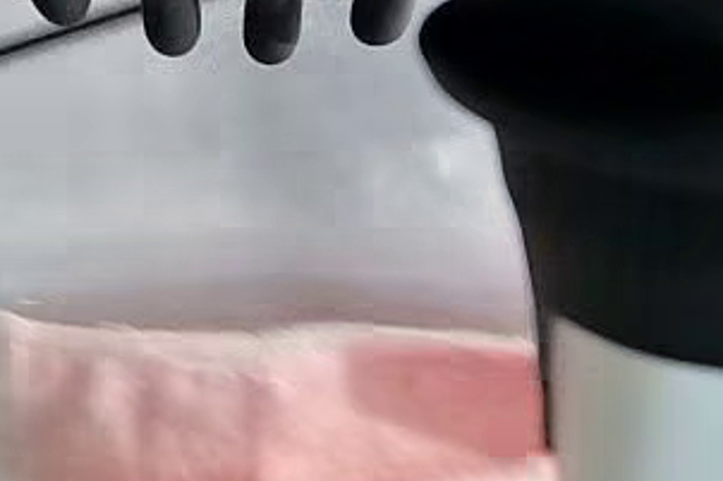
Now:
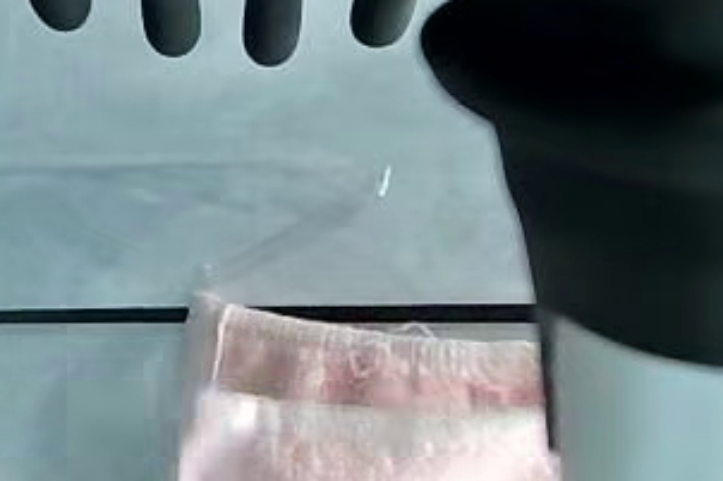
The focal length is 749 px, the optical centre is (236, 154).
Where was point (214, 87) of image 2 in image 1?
out of view
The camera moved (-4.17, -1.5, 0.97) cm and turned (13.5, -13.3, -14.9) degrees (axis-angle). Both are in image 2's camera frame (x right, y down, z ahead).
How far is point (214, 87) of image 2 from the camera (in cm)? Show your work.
Same point in image 1: out of view, so can't triangulate
Depth by eye ≈ 27.5 cm
